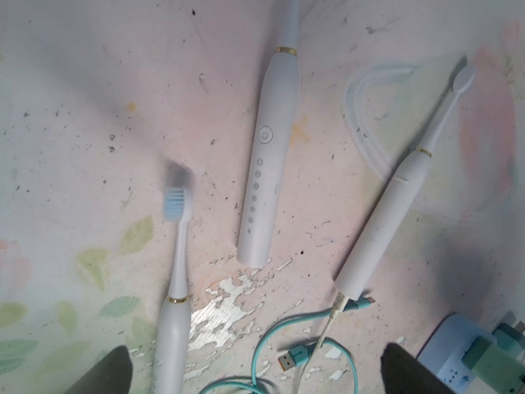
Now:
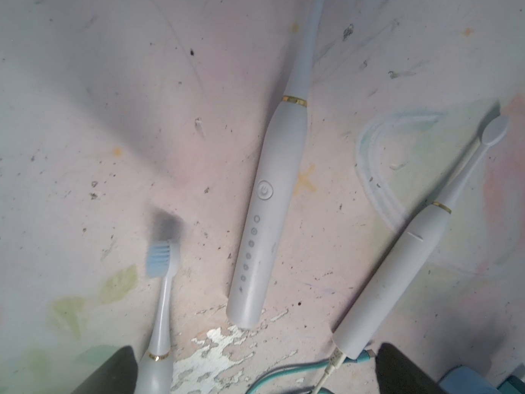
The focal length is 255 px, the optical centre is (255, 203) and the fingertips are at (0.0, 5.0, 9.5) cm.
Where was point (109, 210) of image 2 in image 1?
[126, 163]
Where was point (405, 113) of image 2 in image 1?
[384, 67]
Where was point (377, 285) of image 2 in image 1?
[370, 228]
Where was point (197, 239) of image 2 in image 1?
[206, 190]
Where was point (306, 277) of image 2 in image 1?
[306, 226]
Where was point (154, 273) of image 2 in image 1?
[171, 216]
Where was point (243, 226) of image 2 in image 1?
[247, 174]
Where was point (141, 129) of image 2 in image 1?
[151, 85]
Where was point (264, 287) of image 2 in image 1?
[270, 229]
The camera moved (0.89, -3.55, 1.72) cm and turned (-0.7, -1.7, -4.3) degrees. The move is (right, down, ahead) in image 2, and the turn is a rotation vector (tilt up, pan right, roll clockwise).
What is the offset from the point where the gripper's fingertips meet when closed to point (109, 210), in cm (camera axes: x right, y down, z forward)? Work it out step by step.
Same point in image 1: (126, 163)
Lens distortion: small
With the camera's turn undone = (126, 163) rotated by (0.7, 1.7, 4.3) degrees = (139, 151)
Disparity in y = 151 − 210 = -59 px
Pixels from centre = 151 − 203 = -52 px
Depth = (focal length × move down − pixels from centre × move ahead) ÷ disparity = (255 × (-3.55) − (-52) × 1.72) ÷ (-59) = (-905.25 − (-89.44)) ÷ (-59) = -815.81 ÷ (-59) = 13.8 cm
Right of the camera = (x − centre x) × depth ÷ focal length = (109 − 255) × 13.8 ÷ 255 = -7.9 cm
Down from the camera = (y − centre y) × depth ÷ focal length = (210 − 203) × 13.8 ÷ 255 = 0.4 cm
Offset = (right, down, depth) − fingertips = (-7.9, 0.4, 13.8) − (0.0, 5.0, 9.5) = (-7.9, -4.6, 4.3) cm
Is that point where the fingertips would close? no
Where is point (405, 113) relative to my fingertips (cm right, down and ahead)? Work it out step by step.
Same point in image 1: (384, 67)
Lens distortion: small, but non-square pixels can throw off triangulation
Depth by eye ≈ 17.8 cm
Right of the camera ≈ 10.5 cm
Down from the camera ≈ -5.8 cm
Offset = (right, down, depth) − fingertips = (10.5, -5.8, 17.8) − (0.0, 5.0, 9.5) = (10.5, -10.8, 8.3) cm
Is that point where the fingertips would close? no
